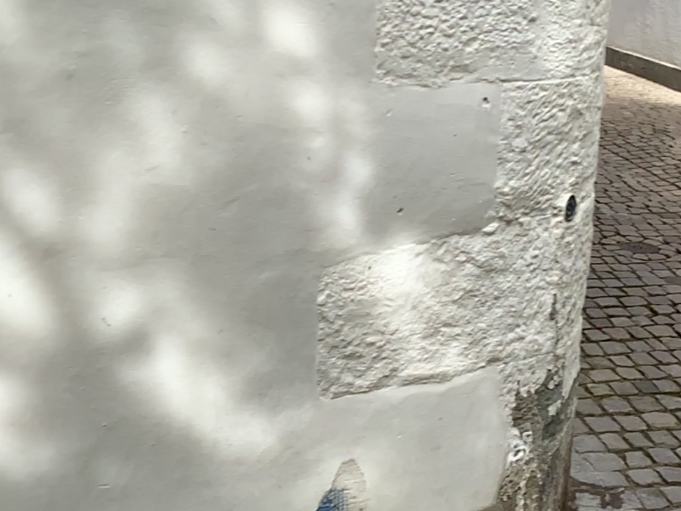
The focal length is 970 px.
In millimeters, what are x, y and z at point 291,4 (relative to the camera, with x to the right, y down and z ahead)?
(-77, -403, 1590)

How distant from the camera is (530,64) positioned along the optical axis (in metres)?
1.88

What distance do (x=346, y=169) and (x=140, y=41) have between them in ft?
1.40

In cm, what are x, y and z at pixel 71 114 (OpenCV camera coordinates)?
(-39, -20, 146)

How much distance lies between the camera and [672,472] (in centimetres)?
267

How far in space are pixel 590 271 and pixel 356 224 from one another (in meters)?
2.52

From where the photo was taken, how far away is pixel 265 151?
1.64 meters

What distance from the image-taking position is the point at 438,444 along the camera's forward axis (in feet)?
6.65

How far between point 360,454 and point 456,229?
484 millimetres

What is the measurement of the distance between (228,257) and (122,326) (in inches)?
8.1

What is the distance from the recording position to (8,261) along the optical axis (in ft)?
4.82

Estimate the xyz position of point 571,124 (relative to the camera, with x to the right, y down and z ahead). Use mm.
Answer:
(478, -272, 1990)

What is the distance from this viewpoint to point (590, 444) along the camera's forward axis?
2815 millimetres

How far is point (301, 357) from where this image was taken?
1.79 m

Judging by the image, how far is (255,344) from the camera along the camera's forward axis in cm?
173

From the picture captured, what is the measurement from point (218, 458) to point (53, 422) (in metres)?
0.31

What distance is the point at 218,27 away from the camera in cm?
154
